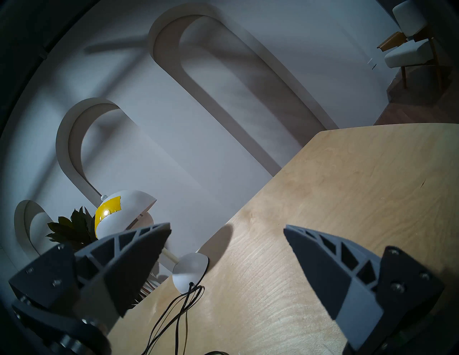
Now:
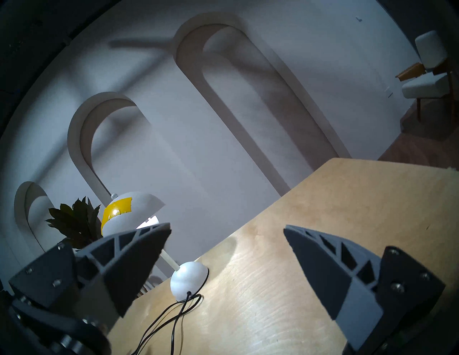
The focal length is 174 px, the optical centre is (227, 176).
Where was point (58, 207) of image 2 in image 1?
[56, 220]
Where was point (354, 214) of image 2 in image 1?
[344, 182]
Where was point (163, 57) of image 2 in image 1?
[140, 56]
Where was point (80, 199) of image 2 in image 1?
[77, 209]
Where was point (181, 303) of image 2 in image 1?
[185, 296]
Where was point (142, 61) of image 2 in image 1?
[120, 63]
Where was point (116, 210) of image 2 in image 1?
[107, 210]
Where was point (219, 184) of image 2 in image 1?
[213, 176]
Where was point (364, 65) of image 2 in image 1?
[344, 40]
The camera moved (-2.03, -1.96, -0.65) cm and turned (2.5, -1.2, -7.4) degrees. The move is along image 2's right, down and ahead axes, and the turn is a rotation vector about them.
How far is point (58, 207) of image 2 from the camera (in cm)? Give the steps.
Same point in image 1: (56, 220)
Lens distortion: too large to triangulate
Depth by eye ~ 142.5 cm
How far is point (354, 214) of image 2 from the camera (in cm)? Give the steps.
Same point in image 1: (344, 182)
Lens distortion: too large to triangulate
Depth by eye ~ 28.3 cm
